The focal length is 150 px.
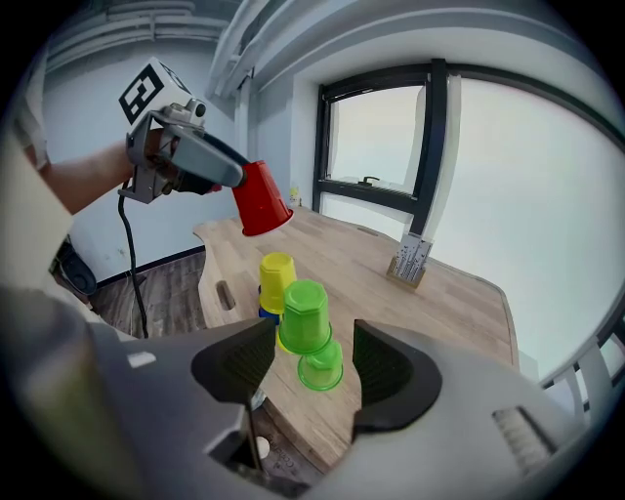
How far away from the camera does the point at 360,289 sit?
37.1 cm

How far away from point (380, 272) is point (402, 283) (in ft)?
0.25

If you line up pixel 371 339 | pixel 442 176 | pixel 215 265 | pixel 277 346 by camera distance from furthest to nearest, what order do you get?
pixel 442 176 → pixel 215 265 → pixel 277 346 → pixel 371 339

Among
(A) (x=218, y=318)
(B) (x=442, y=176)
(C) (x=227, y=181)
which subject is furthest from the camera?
(B) (x=442, y=176)

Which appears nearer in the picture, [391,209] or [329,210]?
[391,209]

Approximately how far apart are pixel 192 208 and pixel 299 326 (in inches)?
80.44

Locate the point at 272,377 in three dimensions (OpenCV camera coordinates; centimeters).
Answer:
(-6.8, 20.8, 18.4)

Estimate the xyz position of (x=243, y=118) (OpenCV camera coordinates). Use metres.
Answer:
(-0.711, -1.280, 1.092)

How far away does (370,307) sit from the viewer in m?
0.32

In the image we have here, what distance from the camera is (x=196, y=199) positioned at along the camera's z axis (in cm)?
143.6

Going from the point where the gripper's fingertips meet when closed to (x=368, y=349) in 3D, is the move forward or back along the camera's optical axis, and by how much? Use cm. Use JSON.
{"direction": "back", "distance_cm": 3.5}

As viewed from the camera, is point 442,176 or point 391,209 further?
point 391,209

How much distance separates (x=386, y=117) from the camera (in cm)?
72.5

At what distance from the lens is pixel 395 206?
0.84 m

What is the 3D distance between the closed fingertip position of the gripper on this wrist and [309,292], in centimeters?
4.5

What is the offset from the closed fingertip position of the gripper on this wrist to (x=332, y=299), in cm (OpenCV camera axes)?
(4.8, 7.1, 23.3)

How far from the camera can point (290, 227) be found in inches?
28.96

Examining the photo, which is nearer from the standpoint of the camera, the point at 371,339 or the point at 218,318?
the point at 371,339

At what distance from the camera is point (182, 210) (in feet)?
4.51

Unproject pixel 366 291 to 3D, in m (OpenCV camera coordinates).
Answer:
(0.134, 0.115, 0.364)

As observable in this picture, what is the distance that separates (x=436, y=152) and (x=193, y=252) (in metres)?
2.60

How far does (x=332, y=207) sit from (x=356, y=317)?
1.11 metres

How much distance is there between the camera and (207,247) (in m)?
0.52

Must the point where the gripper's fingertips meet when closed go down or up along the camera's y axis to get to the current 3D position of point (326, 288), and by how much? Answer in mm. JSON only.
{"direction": "down", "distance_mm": 53}

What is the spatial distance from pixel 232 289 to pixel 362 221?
1.00 meters

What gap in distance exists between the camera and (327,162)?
1.18 m

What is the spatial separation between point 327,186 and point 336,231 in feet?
2.23
